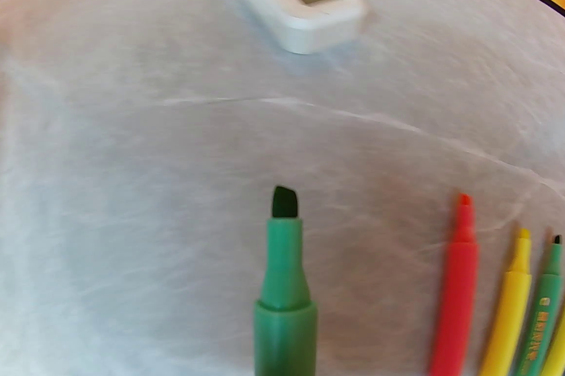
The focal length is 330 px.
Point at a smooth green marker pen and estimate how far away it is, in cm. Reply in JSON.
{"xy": [284, 314], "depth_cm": 6.8}
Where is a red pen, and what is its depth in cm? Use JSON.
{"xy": [459, 285], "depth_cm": 13.3}
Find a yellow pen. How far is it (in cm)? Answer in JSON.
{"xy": [517, 280], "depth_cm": 13.0}
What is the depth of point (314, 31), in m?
0.149
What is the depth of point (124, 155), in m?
0.162
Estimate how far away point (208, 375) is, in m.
0.141
